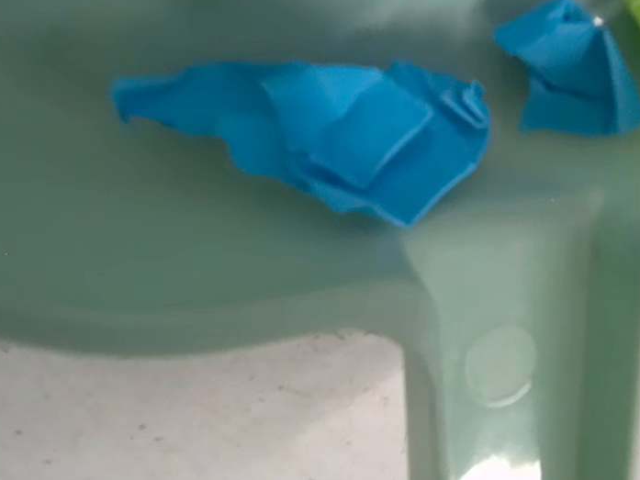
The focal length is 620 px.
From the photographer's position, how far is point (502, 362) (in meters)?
0.072

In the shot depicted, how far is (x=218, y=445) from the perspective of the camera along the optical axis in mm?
122

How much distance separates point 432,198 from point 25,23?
1.92 inches

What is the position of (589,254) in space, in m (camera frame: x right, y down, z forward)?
(0.032, 0.002, 0.069)

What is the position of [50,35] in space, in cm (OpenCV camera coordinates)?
(-2.9, -2.2, 7.8)

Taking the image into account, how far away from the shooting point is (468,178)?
0.076 m

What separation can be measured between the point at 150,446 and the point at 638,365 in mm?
89

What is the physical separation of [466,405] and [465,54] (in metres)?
0.044

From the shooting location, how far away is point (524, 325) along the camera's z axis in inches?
2.80

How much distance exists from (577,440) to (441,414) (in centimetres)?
2.4

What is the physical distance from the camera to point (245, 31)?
0.080 m

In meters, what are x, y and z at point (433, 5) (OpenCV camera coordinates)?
(0.015, -0.029, 0.080)

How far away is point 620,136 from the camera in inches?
3.21

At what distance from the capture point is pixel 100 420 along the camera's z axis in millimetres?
115

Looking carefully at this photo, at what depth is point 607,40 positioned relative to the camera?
77 millimetres

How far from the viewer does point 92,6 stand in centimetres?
7.7
